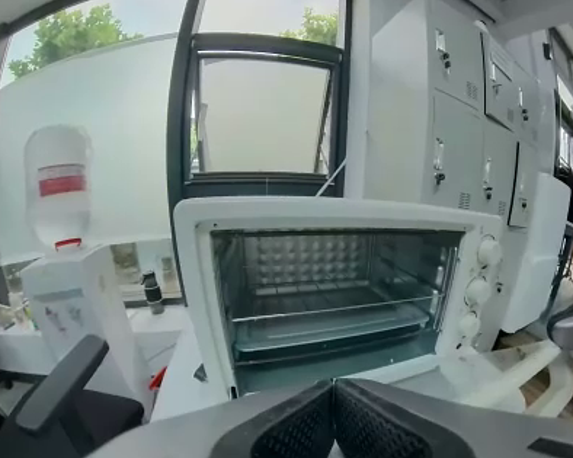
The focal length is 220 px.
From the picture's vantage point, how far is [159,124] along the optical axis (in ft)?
3.74

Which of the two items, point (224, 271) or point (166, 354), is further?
point (166, 354)

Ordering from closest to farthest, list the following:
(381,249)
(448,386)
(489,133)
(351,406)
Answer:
(351,406)
(448,386)
(381,249)
(489,133)

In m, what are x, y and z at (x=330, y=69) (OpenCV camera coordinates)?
(0.233, -1.012, 1.255)

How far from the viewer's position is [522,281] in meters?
0.80

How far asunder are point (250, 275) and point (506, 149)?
45.45 inches

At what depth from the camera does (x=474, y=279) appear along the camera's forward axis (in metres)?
0.24

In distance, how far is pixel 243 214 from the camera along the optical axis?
0.639ft

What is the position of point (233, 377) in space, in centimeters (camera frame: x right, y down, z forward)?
(-6.9, 16.9, 22.2)

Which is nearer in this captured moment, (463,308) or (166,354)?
(463,308)

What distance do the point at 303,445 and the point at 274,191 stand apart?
125.4 cm

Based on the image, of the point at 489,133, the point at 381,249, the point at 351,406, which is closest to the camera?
the point at 351,406

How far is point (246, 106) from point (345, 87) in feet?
1.92

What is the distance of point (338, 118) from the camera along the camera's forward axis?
123.8 cm

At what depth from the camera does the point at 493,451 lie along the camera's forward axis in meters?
0.02

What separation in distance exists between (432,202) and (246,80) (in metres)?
1.24

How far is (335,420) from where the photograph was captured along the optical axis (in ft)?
0.26

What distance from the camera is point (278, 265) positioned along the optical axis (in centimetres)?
47.1

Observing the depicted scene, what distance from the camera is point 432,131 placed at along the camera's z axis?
623mm

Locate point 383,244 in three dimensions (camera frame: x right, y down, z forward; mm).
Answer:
(209, 30, 449)

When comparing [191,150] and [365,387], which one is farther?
[191,150]

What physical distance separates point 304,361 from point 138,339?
111.4 centimetres

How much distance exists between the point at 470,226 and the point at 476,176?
2.247ft
